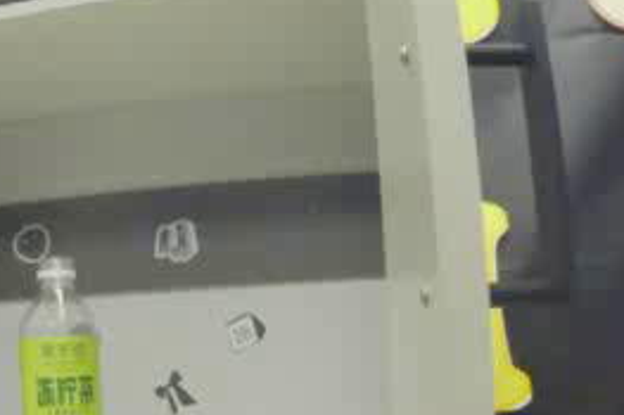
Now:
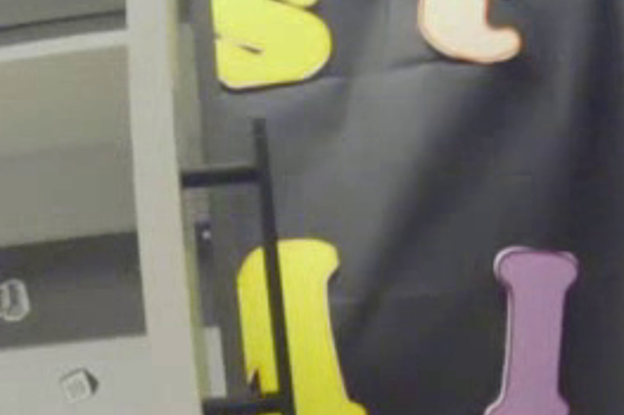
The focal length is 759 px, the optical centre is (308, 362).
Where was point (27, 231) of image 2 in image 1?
[201, 171]
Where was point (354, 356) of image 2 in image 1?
[521, 323]
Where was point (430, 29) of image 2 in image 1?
[598, 0]
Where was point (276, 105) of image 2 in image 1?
hidden
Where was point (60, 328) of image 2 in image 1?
[229, 271]
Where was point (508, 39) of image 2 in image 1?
out of view
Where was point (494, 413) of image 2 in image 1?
out of view
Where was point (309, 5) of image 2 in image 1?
out of view
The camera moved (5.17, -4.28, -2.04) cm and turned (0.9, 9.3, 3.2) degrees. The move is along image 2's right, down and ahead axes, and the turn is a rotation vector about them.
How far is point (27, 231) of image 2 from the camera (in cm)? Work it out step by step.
Same point in image 1: (201, 171)
Lens distortion: too large to triangulate
Depth ~ 72.4 cm
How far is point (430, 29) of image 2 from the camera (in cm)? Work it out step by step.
Same point in image 1: (598, 0)
Lens distortion: too large to triangulate
Depth ~ 101.7 cm
